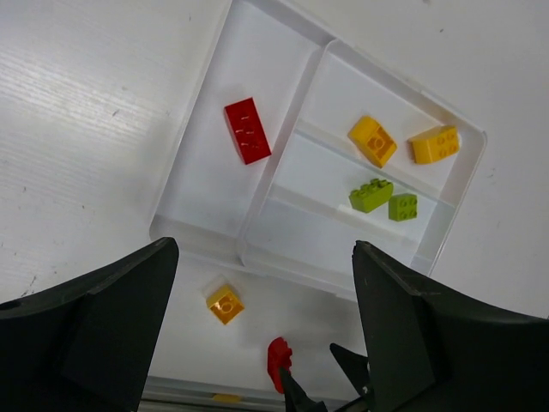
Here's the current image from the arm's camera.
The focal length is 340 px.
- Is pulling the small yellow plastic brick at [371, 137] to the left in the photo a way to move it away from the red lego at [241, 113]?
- no
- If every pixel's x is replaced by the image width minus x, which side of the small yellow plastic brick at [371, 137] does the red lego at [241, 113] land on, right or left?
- right
